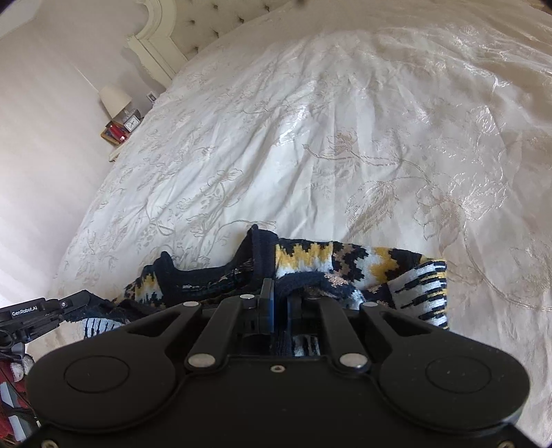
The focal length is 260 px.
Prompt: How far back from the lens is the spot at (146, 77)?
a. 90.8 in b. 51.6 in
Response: b

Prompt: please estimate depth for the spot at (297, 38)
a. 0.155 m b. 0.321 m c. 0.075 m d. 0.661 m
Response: d

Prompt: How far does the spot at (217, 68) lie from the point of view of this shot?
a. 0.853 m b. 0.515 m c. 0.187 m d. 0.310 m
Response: a

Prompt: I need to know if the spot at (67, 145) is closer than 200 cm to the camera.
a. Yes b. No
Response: a

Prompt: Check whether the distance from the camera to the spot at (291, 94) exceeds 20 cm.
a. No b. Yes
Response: b

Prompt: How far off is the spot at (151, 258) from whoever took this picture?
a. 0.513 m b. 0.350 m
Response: b

